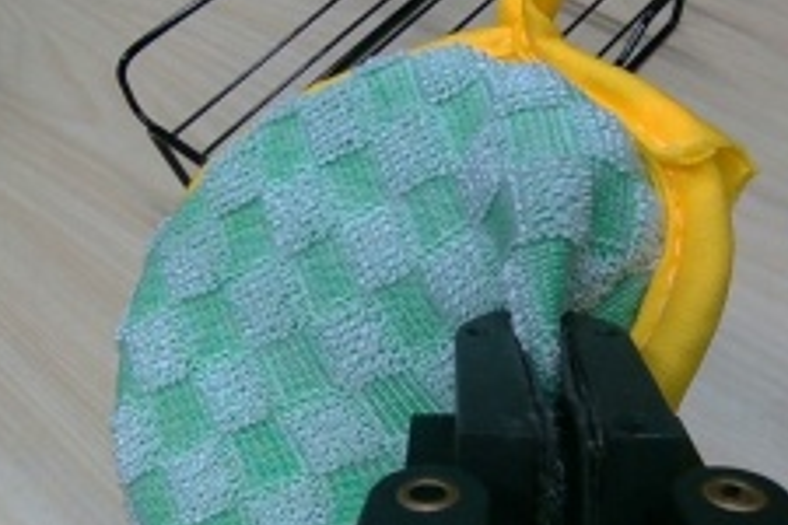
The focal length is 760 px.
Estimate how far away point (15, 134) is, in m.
0.344
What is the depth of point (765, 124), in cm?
31.0
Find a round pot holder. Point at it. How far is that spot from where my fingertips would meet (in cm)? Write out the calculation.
Where the fingertips would meet: pixel (528, 372), depth ≈ 11.2 cm
Round pot holder: pixel (481, 180), depth ≈ 11.9 cm
Ahead = object depth - fingertip depth = 11.9 - 11.2 = 0.7 cm
Right of the fingertips ≈ -0.7 cm
Down from the fingertips ≈ -3.0 cm
Distance = √(ahead² + right² + down²) = √(0.7² + (-0.7)² + (-3.0)²) = 3.2 cm
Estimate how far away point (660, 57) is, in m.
0.332
